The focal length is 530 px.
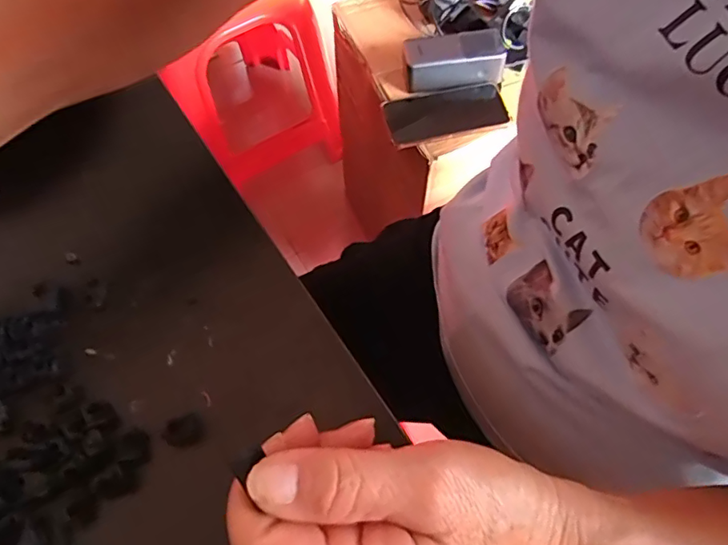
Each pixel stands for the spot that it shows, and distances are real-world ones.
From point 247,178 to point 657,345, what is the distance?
0.97m

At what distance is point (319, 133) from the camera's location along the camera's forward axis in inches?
45.57

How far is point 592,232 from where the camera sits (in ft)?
0.84

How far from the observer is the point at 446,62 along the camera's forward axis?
2.182 ft

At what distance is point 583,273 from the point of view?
0.27m

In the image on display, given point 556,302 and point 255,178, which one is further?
point 255,178

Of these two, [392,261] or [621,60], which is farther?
[392,261]

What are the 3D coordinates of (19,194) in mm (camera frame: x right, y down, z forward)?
(-210, -48, 332)

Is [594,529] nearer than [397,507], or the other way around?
[397,507]

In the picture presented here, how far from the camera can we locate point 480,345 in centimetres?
36.8

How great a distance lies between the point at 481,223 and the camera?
0.38 metres

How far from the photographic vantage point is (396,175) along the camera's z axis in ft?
2.52

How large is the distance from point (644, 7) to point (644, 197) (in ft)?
0.26

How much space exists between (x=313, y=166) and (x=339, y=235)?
0.16 m

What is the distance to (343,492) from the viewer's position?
0.558 ft

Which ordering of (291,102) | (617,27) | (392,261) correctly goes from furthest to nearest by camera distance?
(291,102)
(392,261)
(617,27)

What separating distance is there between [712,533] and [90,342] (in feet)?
0.97

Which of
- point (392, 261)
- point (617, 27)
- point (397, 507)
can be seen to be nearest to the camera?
point (397, 507)

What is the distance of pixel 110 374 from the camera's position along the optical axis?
0.27 metres

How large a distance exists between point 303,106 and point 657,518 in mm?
1282

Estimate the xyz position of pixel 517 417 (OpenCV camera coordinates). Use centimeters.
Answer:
(10.1, 9.5, 34.9)

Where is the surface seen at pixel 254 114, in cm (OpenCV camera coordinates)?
(-26.5, -38.5, 128.8)

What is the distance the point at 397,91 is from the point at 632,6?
52.1cm
